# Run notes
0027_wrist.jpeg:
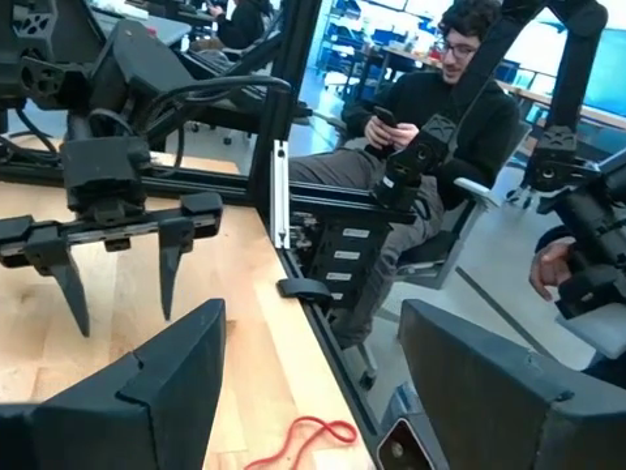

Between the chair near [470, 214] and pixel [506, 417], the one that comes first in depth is pixel [506, 417].
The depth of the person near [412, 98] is 1.5 m.
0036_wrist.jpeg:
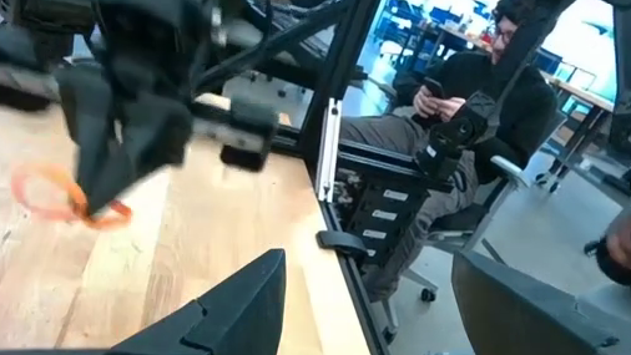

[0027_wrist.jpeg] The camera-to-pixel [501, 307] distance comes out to 2.3 m.
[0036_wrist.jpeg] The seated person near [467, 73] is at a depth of 1.5 m.
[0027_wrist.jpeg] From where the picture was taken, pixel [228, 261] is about 0.5 m away.
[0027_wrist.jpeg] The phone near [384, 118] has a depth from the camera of 1.4 m.
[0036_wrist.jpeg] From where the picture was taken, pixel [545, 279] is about 2.3 m away.
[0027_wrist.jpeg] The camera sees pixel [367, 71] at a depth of 4.7 m.
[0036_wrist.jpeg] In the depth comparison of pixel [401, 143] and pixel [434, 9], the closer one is pixel [401, 143].
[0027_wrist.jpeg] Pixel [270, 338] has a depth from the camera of 0.4 m.
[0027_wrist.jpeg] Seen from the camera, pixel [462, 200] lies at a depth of 1.5 m.
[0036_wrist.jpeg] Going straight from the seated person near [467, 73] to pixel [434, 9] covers 3.6 m.
